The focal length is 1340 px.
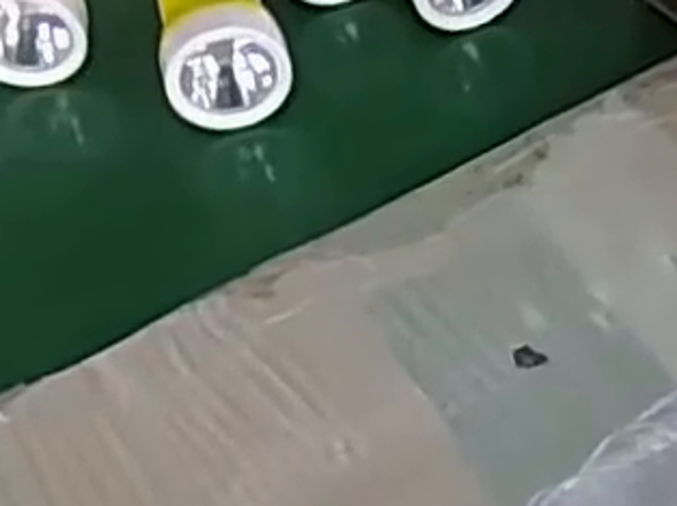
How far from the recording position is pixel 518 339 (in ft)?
1.61

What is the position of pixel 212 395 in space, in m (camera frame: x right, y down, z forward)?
(-0.045, 0.051, 0.484)

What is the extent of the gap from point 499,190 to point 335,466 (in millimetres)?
134

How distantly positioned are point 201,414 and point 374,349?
6.6cm

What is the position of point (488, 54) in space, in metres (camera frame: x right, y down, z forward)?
(0.068, -0.090, 0.614)

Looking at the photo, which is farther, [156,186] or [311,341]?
[156,186]

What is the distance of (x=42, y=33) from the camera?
0.58 metres

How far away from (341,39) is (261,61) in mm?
82

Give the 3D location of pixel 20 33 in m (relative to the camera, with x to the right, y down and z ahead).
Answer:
(-0.131, -0.090, 0.578)

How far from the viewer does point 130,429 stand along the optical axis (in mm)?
480

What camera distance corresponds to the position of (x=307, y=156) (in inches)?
23.79

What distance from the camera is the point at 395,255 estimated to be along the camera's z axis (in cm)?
51.4

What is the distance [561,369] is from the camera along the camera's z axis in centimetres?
48.1

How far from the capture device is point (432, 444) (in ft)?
1.53

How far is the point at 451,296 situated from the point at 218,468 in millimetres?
108

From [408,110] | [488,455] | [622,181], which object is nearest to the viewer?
[488,455]

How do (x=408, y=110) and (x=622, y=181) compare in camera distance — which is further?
(x=408, y=110)

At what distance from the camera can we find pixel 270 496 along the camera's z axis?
460 millimetres

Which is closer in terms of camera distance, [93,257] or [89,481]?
[89,481]

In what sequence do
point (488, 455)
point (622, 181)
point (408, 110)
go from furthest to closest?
point (408, 110) → point (622, 181) → point (488, 455)

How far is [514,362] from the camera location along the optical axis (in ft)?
1.59

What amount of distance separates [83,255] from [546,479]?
0.880ft

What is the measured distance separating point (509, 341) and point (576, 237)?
0.171 ft
